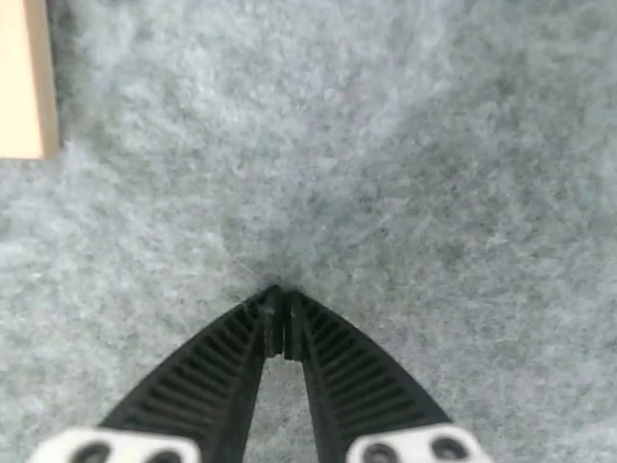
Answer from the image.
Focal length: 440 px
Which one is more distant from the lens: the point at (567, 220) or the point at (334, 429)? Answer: the point at (567, 220)
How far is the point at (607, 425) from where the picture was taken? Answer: 13.2 cm
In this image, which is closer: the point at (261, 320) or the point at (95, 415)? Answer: the point at (261, 320)
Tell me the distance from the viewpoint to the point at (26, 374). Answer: 12.3 cm
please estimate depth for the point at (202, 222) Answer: 11.2 cm
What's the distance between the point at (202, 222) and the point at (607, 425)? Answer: 13.5 cm
